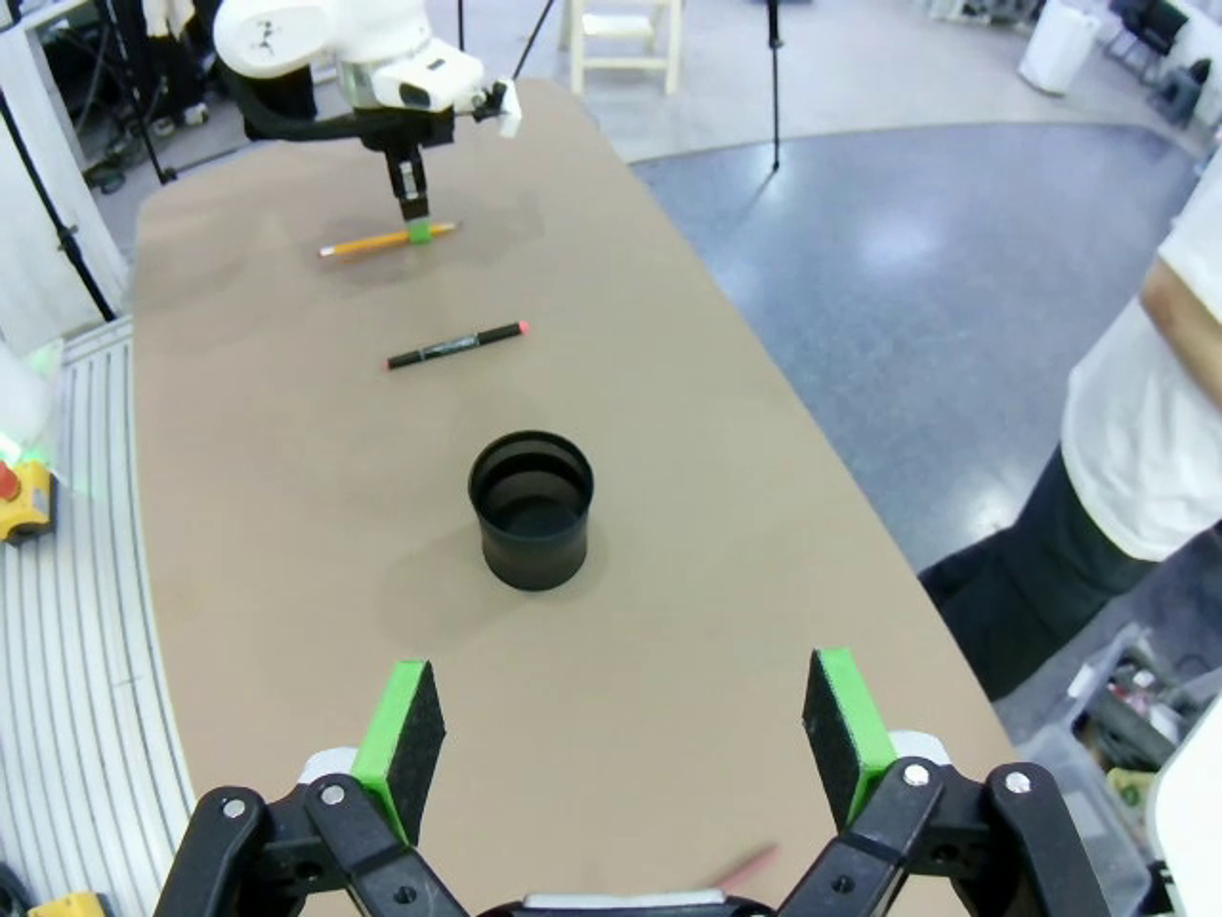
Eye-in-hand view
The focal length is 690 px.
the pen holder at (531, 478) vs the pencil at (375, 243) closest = the pen holder
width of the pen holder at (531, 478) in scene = 84 mm
